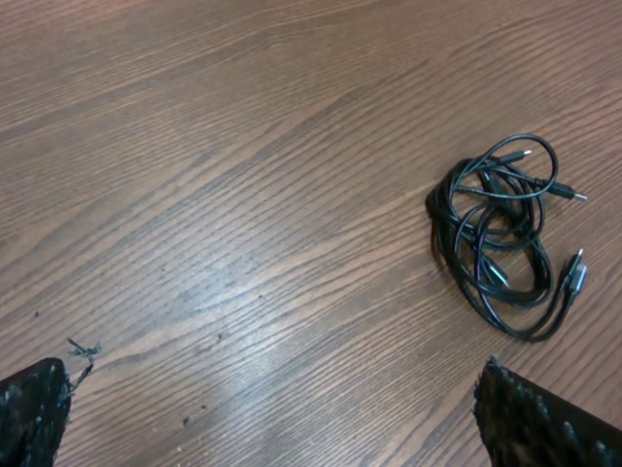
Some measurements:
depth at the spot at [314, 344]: 34 cm.
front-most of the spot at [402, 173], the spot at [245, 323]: The spot at [245, 323].
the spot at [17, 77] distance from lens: 35 cm.
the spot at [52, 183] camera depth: 33 cm.
